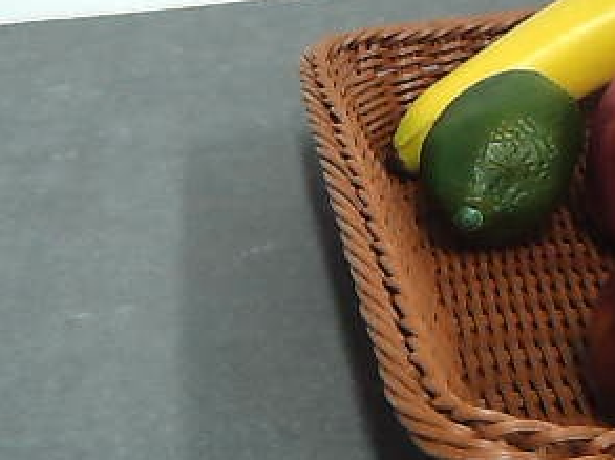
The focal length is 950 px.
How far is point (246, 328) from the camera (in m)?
0.36
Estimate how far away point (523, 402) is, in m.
0.30
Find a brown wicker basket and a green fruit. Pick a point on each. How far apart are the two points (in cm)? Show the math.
Brown wicker basket: pixel (477, 330), depth ≈ 32.8 cm
Green fruit: pixel (504, 143), depth ≈ 34.0 cm
Gap in the image plane ≈ 6.7 cm
Depth gap = 34.0 − 32.8 = 1.2 cm
Total distance = √(gap in the image plane² + depth gap²) = √(6.7² + 1.2²) = 6.8 cm
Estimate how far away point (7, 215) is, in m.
0.45
